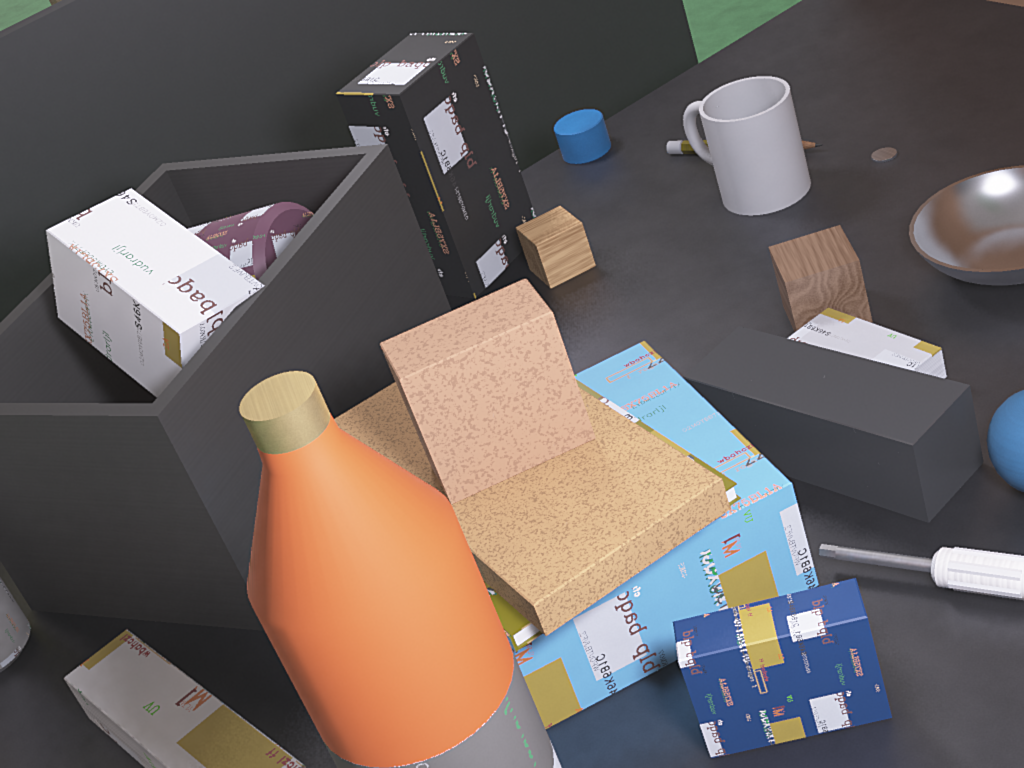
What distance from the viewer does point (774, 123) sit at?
118.1 cm

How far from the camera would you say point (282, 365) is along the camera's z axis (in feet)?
3.29

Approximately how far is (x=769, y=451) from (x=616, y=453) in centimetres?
14.8

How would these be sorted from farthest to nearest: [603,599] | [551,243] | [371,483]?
[551,243] > [603,599] > [371,483]

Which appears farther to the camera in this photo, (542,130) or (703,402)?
(542,130)

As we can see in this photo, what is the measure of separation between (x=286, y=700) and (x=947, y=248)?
53.2cm

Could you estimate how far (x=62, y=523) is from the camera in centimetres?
100.5

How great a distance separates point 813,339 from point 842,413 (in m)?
0.13

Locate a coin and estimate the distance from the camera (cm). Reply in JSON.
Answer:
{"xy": [884, 155], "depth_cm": 123.2}

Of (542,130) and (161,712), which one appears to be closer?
(161,712)

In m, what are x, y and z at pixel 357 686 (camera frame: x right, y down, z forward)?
(-0.060, 0.117, 0.620)

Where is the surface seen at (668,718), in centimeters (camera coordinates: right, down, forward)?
(8.1, 17.4, 83.4)

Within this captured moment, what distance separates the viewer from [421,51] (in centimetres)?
120.5

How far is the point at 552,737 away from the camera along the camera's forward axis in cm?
84.8

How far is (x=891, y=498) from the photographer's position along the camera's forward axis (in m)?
0.90

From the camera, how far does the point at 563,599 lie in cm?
78.0

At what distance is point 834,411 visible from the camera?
35.65 inches

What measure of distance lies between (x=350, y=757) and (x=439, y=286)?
563mm
